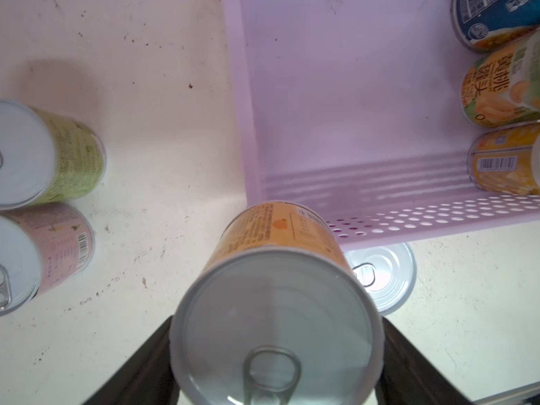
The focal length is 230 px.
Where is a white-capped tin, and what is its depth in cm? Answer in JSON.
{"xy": [536, 76], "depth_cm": 19.4}
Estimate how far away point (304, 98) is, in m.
0.242
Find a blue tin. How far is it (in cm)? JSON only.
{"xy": [507, 14], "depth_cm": 21.2}
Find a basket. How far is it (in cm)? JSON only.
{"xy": [340, 83], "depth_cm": 24.4}
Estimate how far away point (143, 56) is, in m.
0.224
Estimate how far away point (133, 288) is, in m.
0.242
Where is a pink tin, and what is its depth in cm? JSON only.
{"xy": [15, 260], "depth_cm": 17.3}
